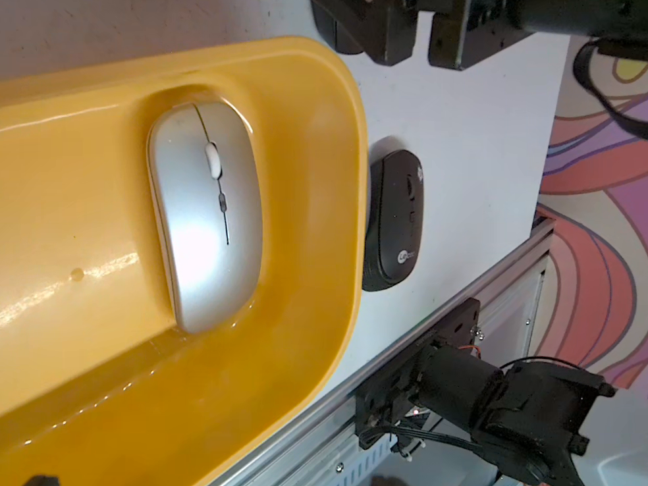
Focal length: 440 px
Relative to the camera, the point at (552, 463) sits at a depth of 38 cm.
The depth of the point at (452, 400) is 43 cm.
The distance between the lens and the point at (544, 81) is 51 cm.
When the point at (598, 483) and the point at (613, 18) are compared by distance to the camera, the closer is the point at (613, 18).
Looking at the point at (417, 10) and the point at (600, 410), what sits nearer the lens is the point at (417, 10).
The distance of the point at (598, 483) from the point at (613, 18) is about 30 cm.
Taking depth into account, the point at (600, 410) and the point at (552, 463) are 5 cm apart.
